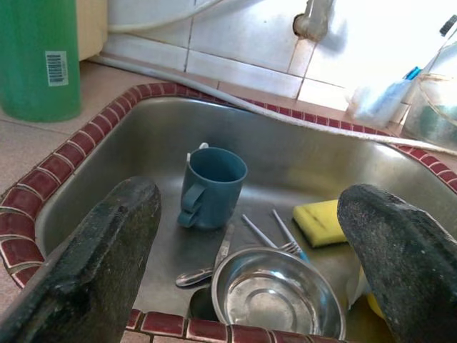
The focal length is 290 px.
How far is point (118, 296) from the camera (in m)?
0.070
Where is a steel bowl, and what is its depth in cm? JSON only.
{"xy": [275, 292], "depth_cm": 34.0}
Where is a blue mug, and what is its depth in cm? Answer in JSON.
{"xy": [210, 186], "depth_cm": 34.5}
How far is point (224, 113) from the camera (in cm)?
41.0
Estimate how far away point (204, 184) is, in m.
0.346
